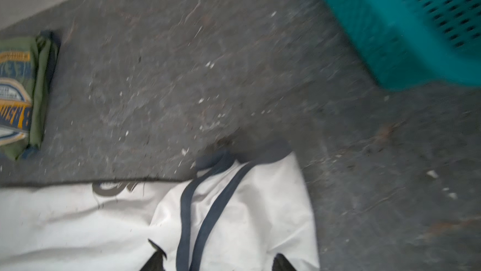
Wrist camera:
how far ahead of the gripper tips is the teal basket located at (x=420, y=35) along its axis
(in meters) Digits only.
0.083
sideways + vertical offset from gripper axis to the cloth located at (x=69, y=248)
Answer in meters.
left 0.253, down 0.186
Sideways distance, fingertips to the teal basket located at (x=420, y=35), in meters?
right 0.138
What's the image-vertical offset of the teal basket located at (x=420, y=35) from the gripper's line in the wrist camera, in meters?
up 0.099
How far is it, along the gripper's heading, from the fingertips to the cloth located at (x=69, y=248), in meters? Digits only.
0.153
